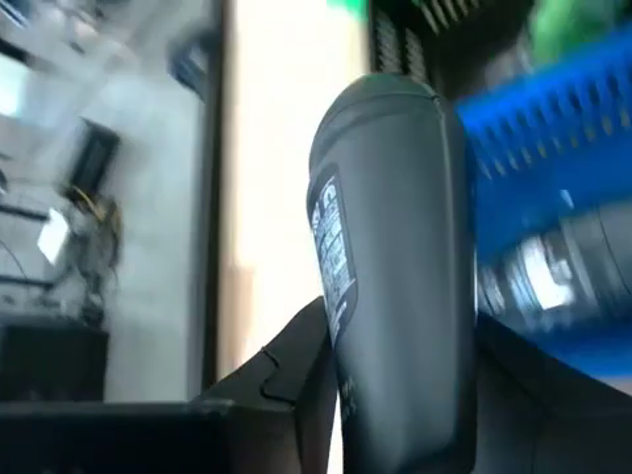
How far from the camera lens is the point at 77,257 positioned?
2526 mm

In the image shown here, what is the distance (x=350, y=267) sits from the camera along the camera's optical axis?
7.3 cm

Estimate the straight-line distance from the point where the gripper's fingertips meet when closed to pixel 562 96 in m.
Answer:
0.127

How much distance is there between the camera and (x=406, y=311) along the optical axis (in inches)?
2.63

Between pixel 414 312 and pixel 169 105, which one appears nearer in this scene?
pixel 414 312

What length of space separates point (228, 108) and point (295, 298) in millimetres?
223

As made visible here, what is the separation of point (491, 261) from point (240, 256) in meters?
0.230

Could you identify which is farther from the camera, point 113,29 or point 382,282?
point 113,29

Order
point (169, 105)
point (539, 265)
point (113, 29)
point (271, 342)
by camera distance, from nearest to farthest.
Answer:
point (271, 342) → point (539, 265) → point (169, 105) → point (113, 29)

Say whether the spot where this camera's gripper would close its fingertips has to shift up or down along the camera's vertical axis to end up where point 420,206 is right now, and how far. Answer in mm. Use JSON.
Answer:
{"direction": "up", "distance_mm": 25}

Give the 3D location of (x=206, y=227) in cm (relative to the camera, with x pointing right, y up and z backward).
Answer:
(-9.7, 0.9, -39.1)

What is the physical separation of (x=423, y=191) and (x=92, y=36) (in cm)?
454.8

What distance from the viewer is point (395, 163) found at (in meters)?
0.071

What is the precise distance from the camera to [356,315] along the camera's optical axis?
0.071 metres

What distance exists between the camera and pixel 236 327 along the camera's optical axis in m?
0.347

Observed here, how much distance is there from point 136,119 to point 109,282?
42.66 inches

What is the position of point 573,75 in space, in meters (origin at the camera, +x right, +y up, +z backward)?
(0.099, 0.062, -0.156)

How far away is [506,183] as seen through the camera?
0.212m

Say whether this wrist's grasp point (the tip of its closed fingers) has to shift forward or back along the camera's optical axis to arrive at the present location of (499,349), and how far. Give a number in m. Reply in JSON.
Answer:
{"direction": "back", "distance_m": 0.035}

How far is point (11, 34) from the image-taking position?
13.247 feet

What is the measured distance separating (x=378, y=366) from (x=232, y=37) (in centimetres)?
46.5

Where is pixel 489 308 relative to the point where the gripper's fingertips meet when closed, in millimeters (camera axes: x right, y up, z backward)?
(54, -10, -67)

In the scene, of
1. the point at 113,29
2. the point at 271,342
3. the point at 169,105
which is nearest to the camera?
the point at 271,342

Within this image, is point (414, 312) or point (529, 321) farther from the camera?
point (529, 321)

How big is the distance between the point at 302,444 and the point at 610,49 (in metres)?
0.169

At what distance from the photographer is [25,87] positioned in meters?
4.093

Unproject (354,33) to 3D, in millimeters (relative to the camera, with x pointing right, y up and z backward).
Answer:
(30, 154, -323)
